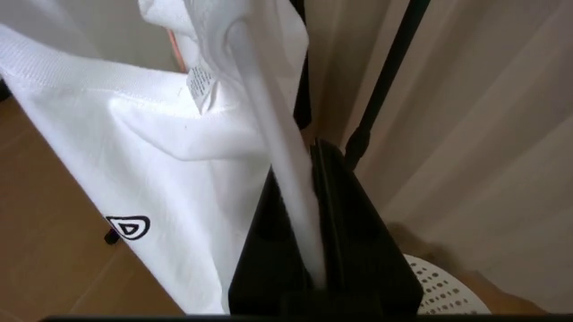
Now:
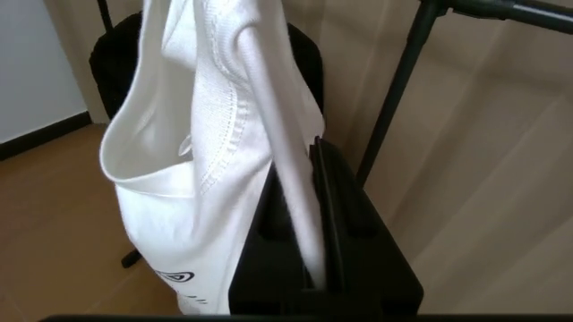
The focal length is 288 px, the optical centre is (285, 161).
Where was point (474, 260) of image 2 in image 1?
[468, 171]
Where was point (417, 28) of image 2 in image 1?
out of view
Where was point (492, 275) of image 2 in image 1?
[484, 182]
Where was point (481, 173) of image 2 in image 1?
[483, 82]
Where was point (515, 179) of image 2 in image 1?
[520, 84]
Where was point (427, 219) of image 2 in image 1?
[421, 139]
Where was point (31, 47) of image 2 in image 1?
out of view
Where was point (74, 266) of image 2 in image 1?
[49, 257]
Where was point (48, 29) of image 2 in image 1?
out of view
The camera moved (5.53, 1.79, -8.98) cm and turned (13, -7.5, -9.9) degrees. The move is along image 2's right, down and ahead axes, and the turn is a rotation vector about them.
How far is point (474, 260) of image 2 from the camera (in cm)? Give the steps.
Match in image 1: (468, 171)
Lens distortion: small
With the camera's turn undone = (468, 171) rotated by (-13, 7.5, 9.9) degrees = (526, 283)
Shift in x = 526 - 474 = 52 px
Pixels from centre = 526 - 285 = 241 px
Depth = (focal length * move right - pixels from centre * move ahead) / shift = (288 * 5.53 - 241 * (-8.98)) / 52 = (1592.64 - (-2164.18)) / 52 = 3756.82 / 52 = 72.2 cm
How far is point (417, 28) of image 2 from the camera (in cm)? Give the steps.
Match in image 1: out of view, so can't triangulate
Depth by eye: about 33.4 cm
